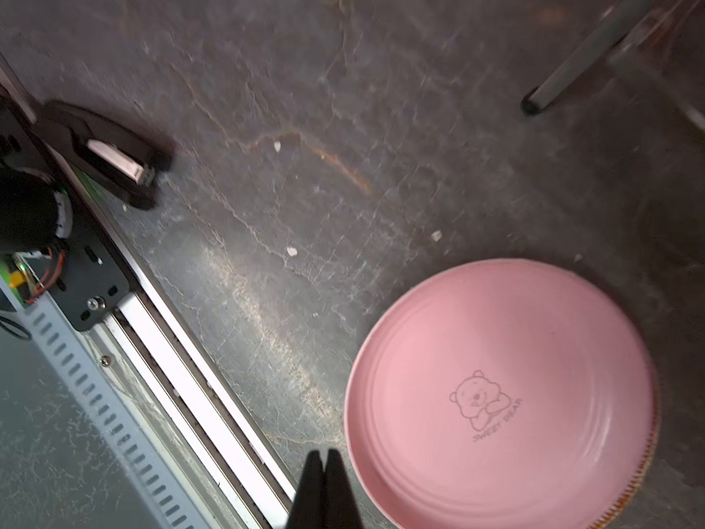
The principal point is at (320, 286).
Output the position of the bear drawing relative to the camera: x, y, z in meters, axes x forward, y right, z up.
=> 0.233, 0.113, -0.075
